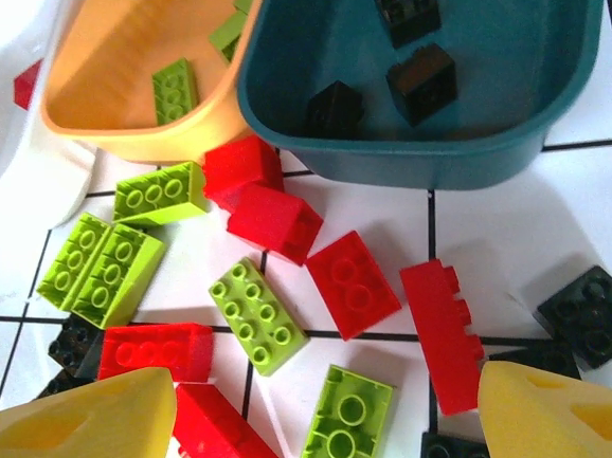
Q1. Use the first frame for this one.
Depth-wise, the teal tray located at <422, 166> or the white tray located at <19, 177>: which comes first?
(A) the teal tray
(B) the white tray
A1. A

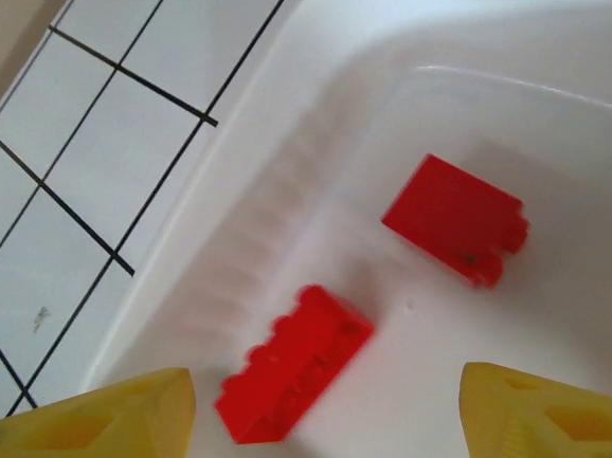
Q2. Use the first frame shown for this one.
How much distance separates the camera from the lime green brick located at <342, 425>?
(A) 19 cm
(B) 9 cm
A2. A

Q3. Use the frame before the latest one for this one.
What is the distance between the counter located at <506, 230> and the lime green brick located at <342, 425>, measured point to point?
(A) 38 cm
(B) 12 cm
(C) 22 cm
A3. B

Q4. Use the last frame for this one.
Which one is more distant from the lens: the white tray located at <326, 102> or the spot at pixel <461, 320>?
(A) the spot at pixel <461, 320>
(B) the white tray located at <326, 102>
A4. B

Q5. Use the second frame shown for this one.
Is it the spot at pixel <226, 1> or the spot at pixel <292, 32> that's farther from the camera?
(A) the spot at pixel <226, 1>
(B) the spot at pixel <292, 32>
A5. A

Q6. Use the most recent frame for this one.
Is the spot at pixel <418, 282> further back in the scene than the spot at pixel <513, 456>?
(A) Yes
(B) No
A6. A

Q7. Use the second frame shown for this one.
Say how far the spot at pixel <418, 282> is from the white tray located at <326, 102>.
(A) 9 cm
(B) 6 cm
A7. A

